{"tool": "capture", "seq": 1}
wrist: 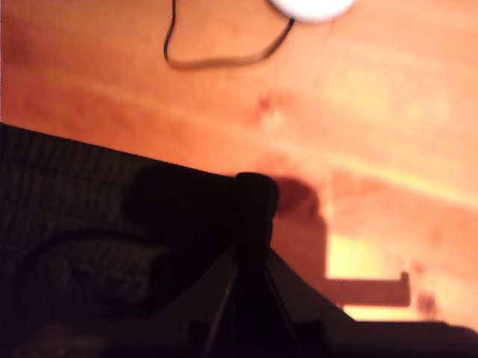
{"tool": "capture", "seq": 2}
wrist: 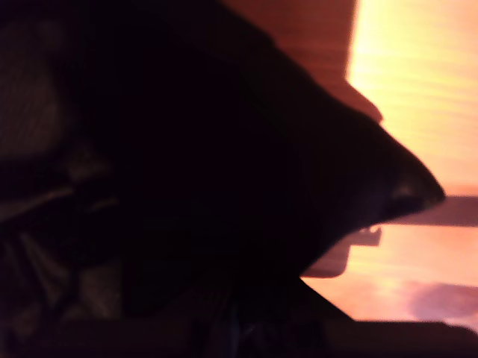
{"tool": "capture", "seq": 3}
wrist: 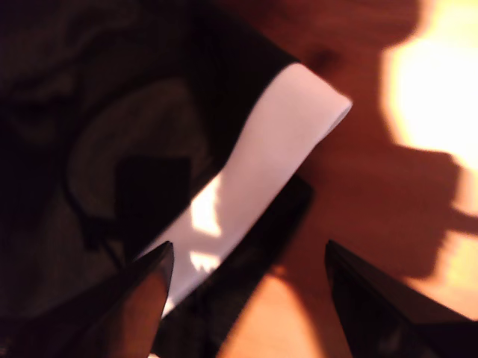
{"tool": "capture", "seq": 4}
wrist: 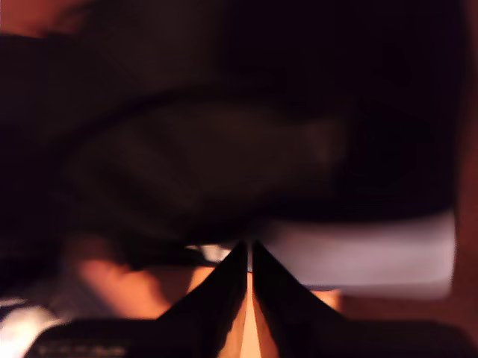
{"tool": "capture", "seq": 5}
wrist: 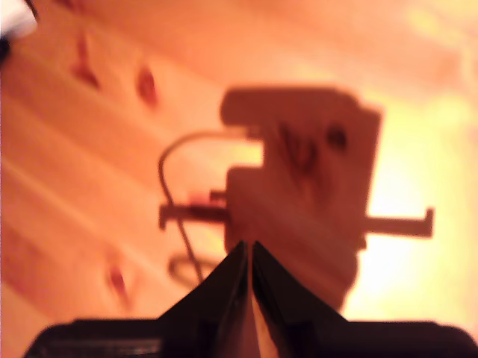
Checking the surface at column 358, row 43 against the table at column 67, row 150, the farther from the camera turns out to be the table at column 67, row 150.
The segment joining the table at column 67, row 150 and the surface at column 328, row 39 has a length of 22 cm.
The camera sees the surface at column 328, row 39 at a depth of 23 cm.
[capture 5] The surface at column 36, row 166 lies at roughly 29 cm from the camera.
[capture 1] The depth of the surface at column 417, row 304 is 21 cm.
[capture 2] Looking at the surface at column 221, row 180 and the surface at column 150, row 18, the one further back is the surface at column 221, row 180.
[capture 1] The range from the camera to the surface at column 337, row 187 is 24 cm.
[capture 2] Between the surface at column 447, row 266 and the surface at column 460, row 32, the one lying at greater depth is the surface at column 447, row 266.
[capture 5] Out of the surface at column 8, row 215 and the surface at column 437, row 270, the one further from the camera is the surface at column 8, row 215.
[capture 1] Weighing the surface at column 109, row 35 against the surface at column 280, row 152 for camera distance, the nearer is the surface at column 280, row 152.
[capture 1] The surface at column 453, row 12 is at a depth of 27 cm.
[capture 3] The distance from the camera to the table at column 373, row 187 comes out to 15 cm.
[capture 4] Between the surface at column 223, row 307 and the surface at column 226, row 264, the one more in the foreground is the surface at column 223, row 307.
